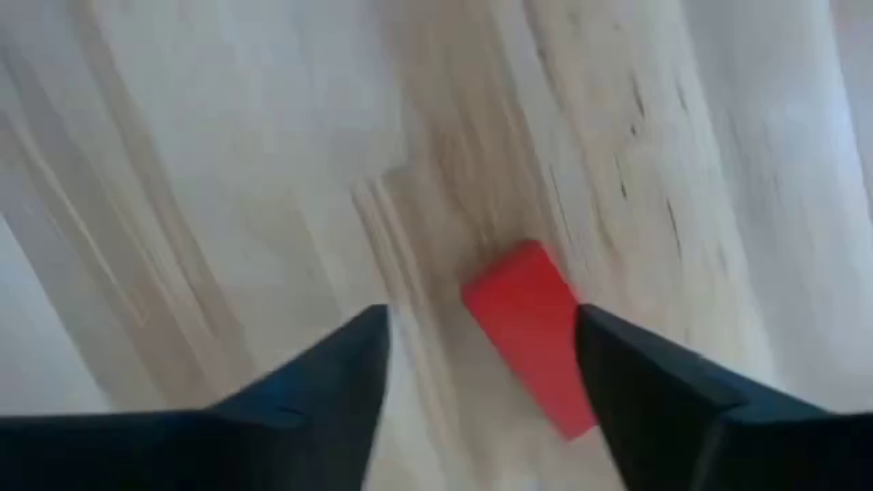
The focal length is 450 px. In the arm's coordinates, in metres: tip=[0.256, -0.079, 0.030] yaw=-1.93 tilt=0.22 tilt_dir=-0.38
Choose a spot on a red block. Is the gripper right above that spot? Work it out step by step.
Red block: at (529, 336)
Going straight down, the gripper lands at: (478, 289)
Error right in the picture ≈ 0.016 m
Error up in the picture ≈ -0.015 m
Picture right, in the arm's axes = (cos(yaw), sin(yaw)) = (cos(-1.93), sin(-1.93)) = (-0.352, -0.936)
Picture up, in the arm's axes = (-sin(yaw), cos(yaw)) = (0.936, -0.352)
Move = error right × picture right + error up × picture up = 0.016 × (-0.352, -0.936) + (-0.015) × (0.936, -0.352) = (-0.020, -0.010) m
Goal = tip + move = (0.256, -0.079) + (-0.020, -0.010) = (0.236, -0.089) m
Length of the move = √((-0.020)² + (-0.010)²) = 0.022 m
Lined up (within 0.02 m)? 0.022 ≥ 0.02, so no
